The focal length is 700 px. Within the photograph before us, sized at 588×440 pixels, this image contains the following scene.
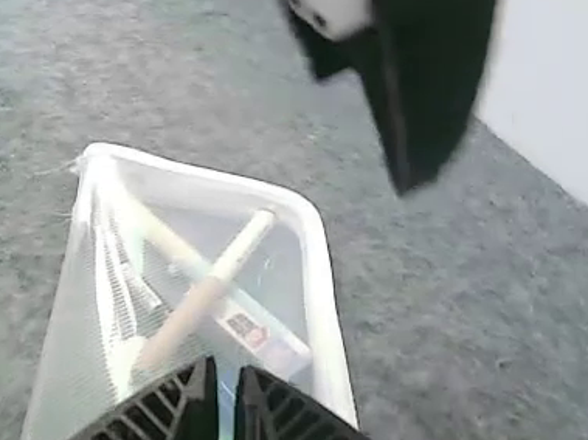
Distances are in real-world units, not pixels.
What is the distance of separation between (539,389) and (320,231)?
13.2 centimetres

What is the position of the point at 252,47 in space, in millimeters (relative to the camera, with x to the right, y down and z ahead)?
(-30, -123, 499)

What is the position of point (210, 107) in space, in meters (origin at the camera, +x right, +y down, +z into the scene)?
(-0.052, -0.069, 0.430)

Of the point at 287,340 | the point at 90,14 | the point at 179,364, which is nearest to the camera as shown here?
the point at 179,364

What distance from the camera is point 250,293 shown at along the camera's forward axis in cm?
32.9

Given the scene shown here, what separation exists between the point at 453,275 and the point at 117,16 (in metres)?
0.28

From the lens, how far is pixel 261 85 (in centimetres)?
46.5

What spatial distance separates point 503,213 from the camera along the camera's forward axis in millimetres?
438

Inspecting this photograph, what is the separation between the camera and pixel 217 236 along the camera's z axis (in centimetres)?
35.2

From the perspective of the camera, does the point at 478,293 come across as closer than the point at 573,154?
Yes

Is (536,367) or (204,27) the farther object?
(204,27)

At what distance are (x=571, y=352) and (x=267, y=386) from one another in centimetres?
28.7

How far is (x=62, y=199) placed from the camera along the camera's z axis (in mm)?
339

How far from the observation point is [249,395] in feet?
0.39

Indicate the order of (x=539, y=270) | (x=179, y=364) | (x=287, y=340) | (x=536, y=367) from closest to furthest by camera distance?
1. (x=179, y=364)
2. (x=287, y=340)
3. (x=536, y=367)
4. (x=539, y=270)

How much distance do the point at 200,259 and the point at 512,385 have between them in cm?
16.1

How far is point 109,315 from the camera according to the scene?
29.7 cm

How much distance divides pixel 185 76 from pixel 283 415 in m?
0.36

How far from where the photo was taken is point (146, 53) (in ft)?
1.49

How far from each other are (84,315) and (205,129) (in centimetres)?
15.6

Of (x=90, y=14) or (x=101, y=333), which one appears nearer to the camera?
(x=101, y=333)

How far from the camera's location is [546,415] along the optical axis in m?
0.33

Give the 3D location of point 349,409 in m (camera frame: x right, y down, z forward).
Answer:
(0.024, 0.080, 0.293)
